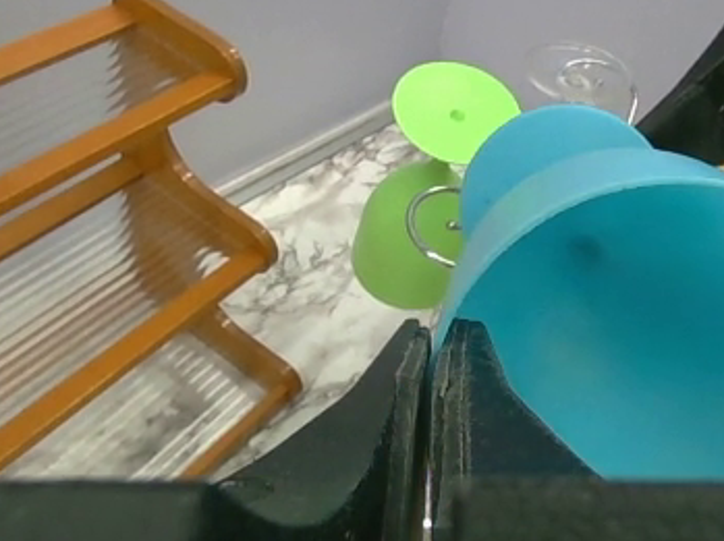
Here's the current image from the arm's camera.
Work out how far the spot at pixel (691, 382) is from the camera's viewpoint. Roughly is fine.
18 cm

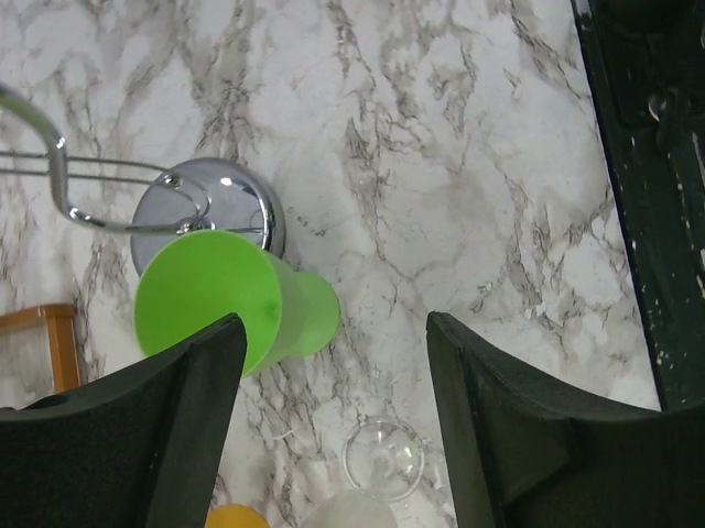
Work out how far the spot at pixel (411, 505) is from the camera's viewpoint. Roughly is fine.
35 cm

